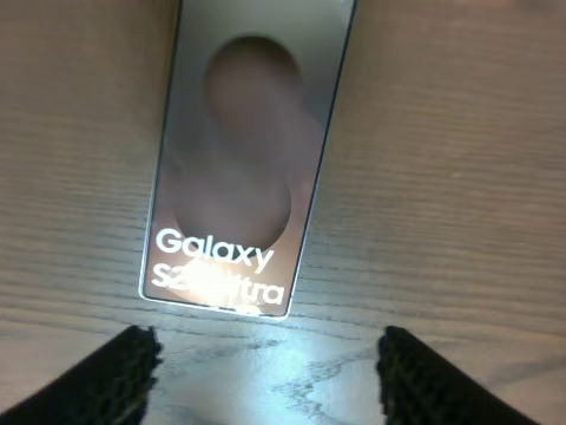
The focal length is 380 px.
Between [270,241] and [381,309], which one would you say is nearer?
[270,241]

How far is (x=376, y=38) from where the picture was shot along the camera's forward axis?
184 mm

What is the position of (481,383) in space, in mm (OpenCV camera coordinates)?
(121, 104, 237)

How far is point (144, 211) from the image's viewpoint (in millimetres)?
189

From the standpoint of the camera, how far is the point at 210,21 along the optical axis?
0.567ft

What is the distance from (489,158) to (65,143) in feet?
0.70

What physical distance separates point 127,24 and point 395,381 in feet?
0.58

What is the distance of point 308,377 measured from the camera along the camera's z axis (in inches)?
8.72

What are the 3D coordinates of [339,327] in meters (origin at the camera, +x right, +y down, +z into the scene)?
(0.031, 0.065, 0.216)

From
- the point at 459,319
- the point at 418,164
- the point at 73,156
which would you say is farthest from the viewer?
the point at 459,319

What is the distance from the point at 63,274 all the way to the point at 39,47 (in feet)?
0.35

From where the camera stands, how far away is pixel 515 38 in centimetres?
19.2

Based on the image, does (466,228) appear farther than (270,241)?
Yes

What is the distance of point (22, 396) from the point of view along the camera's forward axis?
8.00 inches

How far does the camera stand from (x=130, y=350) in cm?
8.5

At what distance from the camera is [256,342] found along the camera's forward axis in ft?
0.70

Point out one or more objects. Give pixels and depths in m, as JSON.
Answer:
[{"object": "phone", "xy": [243, 155], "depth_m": 0.187}]

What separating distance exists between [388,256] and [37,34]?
7.92 inches
